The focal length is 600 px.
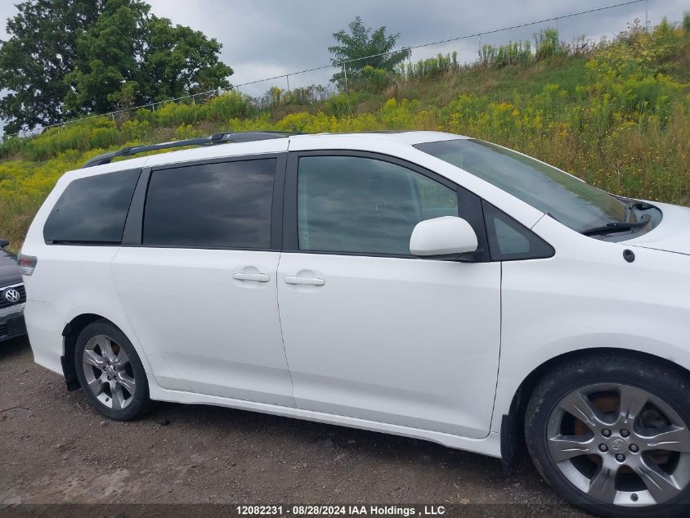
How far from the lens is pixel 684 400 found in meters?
2.43

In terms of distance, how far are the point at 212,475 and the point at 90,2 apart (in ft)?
167

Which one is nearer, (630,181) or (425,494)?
(425,494)

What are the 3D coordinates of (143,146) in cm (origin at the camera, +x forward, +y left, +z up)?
(447, 150, 84)

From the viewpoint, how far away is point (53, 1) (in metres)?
45.9

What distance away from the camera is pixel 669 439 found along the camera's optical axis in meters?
2.51

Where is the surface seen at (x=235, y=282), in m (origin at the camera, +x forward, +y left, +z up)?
(3.50, 0.64, -0.14)

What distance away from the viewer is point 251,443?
151 inches

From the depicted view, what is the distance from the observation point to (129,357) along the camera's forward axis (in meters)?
4.17

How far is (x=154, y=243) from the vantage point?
3.96 meters

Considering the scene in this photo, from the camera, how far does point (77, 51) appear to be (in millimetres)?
46110

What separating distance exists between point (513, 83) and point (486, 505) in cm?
1367

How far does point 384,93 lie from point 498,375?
15.4 metres

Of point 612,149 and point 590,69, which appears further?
point 590,69

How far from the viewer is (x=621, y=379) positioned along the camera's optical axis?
8.29 ft

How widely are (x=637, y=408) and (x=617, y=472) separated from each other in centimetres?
33

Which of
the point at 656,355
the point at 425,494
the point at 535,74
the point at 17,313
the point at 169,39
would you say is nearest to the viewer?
the point at 656,355

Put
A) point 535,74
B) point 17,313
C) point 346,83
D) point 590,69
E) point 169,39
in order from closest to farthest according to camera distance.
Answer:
point 17,313 < point 590,69 < point 535,74 < point 346,83 < point 169,39

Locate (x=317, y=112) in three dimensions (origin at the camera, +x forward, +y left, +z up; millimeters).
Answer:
(16859, 770, 4114)

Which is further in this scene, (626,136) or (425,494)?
(626,136)

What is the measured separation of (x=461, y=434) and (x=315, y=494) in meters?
0.85

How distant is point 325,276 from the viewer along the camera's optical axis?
10.5 ft

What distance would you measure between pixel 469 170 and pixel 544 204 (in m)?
0.42
